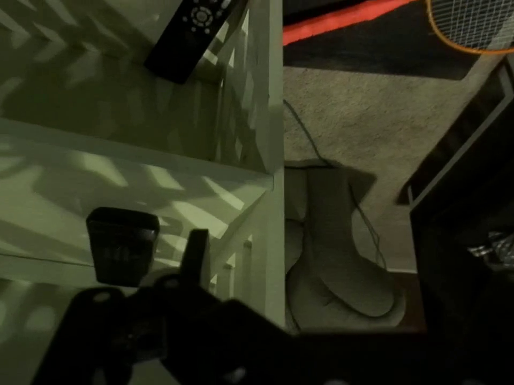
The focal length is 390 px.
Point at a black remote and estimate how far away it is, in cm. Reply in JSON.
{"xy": [200, 16], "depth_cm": 47.7}
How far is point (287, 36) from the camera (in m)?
0.59
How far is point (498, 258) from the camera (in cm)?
124.7
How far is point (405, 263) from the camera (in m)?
2.49
